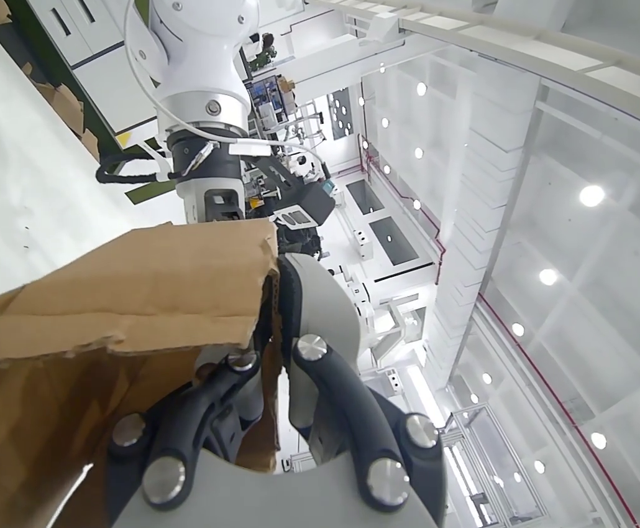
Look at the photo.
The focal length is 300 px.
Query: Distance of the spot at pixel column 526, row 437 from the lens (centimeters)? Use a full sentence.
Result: The camera sees the spot at pixel column 526, row 437 at a depth of 540.8 cm.
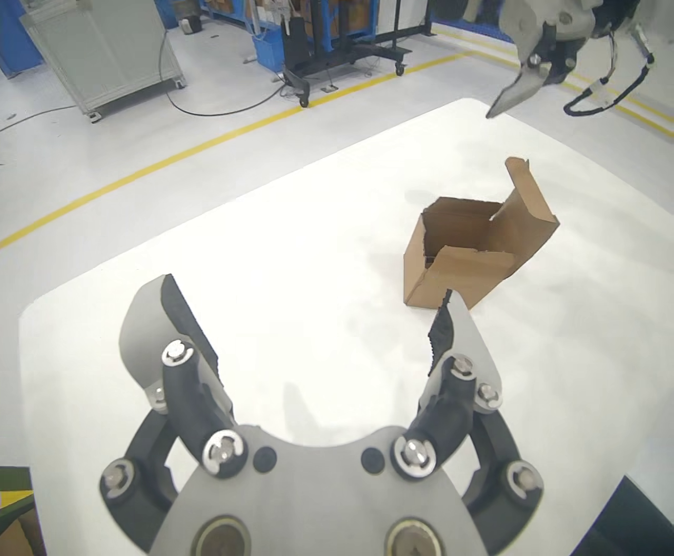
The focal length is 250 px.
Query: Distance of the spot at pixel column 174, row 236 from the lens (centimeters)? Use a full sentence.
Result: The camera sees the spot at pixel column 174, row 236 at a depth of 38.9 cm.
